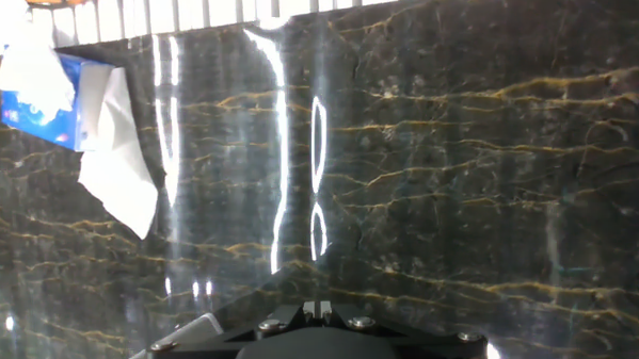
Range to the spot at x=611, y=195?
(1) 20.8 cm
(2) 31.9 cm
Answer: (2) 31.9 cm
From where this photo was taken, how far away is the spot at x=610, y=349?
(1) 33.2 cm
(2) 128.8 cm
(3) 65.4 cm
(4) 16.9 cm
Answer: (1) 33.2 cm
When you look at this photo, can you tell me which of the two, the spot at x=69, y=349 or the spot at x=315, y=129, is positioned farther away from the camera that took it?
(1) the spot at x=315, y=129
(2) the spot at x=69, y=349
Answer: (2) the spot at x=69, y=349
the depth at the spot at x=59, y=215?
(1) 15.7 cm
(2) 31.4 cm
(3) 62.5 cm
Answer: (3) 62.5 cm
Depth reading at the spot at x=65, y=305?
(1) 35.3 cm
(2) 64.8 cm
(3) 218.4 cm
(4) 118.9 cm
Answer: (2) 64.8 cm
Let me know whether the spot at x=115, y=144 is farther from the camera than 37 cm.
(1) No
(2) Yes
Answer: (2) Yes
